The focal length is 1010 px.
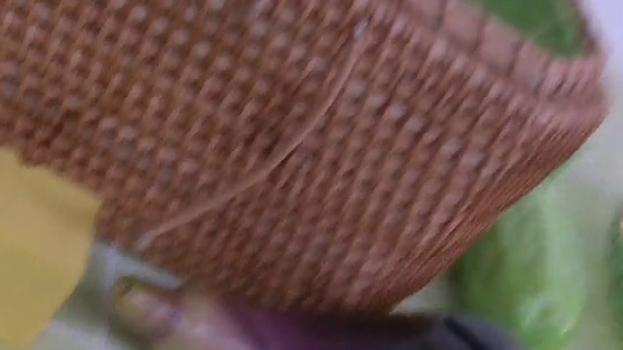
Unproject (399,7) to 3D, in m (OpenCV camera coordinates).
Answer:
(0.025, -0.048, 0.294)

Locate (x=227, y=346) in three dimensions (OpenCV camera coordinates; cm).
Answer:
(-2.6, 5.3, 31.3)

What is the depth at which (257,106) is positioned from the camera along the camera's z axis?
11.75 inches

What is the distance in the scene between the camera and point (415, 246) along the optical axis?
0.34 m

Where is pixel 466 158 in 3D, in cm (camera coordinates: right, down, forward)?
(4.7, -0.5, 32.0)

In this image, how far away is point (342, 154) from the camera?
0.31 metres

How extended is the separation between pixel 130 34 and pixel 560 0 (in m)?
0.19

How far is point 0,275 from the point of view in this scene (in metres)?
0.27

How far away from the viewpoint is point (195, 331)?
0.31m

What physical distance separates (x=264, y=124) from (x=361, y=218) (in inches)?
1.89

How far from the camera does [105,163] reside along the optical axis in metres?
0.30

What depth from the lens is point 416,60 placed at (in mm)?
300

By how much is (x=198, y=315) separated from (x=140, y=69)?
81 millimetres

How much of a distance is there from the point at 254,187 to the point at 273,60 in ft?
0.14

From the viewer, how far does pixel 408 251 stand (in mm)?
339

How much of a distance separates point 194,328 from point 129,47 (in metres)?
0.09

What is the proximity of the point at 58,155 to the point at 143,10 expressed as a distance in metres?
0.06

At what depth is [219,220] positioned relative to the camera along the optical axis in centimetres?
32.2
